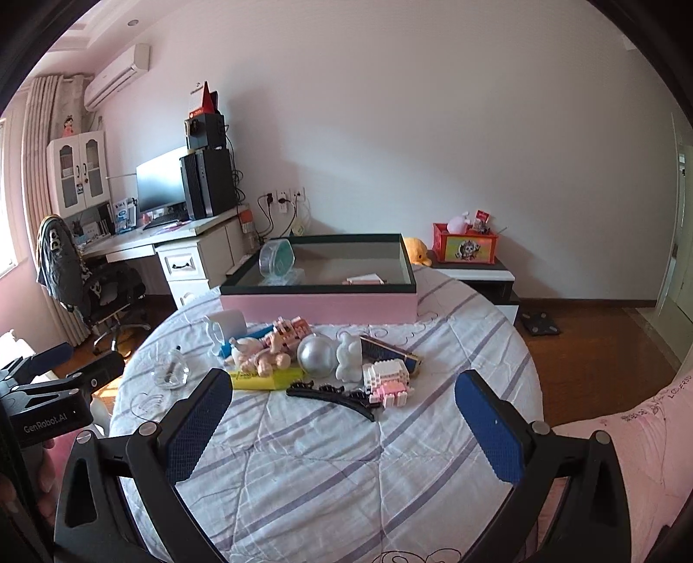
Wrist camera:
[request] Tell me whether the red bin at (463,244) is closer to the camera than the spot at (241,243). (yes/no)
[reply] Yes
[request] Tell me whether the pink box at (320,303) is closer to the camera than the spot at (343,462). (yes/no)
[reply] No
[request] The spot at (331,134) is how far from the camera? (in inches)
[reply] 49 inches
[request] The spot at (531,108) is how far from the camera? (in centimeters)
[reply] 94 centimeters
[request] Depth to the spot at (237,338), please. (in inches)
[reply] 13 inches
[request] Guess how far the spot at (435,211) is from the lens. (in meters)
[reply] 1.35 meters
